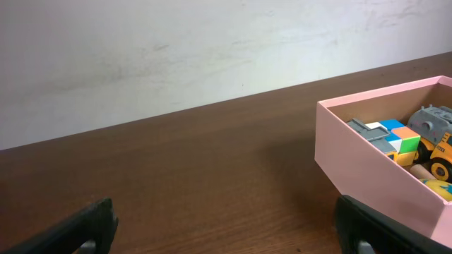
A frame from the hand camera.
Horizontally, the yellow ball is offset from the gripper to the right.
From where the picture was taken, the box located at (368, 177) is about 24 cm away.
Only counting the approach direction, the yellow ball is forward of the fingertip plane by 10 cm.
The lateral move that lines the hand up with the box is 15 cm to the right.
